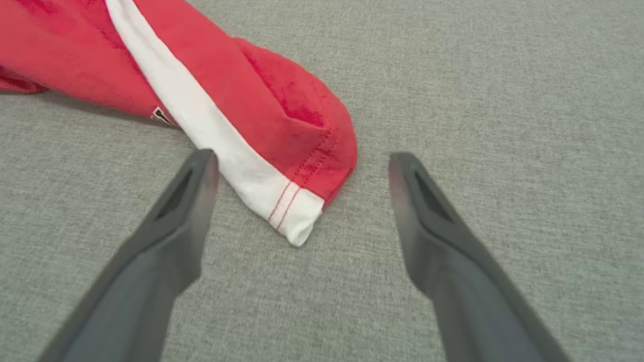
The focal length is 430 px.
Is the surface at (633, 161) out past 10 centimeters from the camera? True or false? true
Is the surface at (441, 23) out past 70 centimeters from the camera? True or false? false
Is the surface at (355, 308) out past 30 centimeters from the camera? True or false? false
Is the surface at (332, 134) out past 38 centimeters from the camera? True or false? false
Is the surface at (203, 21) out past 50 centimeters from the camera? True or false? false
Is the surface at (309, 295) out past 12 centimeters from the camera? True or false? true
